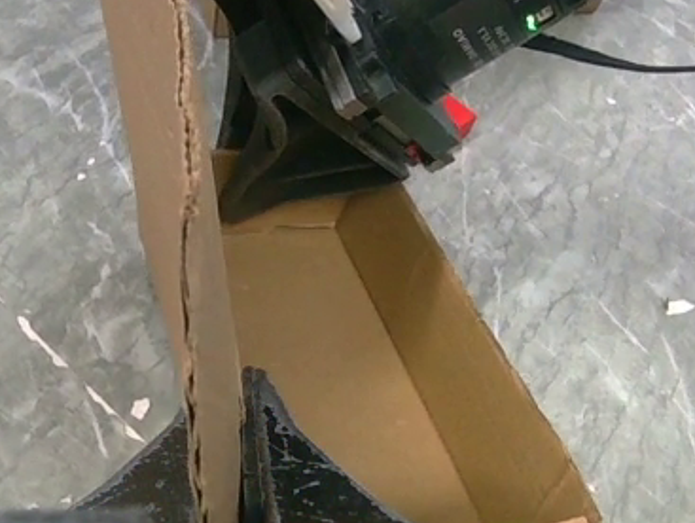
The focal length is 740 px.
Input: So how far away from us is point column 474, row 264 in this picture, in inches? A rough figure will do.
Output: 14 inches
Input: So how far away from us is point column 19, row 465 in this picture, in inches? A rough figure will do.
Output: 10 inches
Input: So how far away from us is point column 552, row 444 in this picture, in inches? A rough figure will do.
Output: 9 inches
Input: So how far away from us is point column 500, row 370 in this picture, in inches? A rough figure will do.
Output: 10 inches
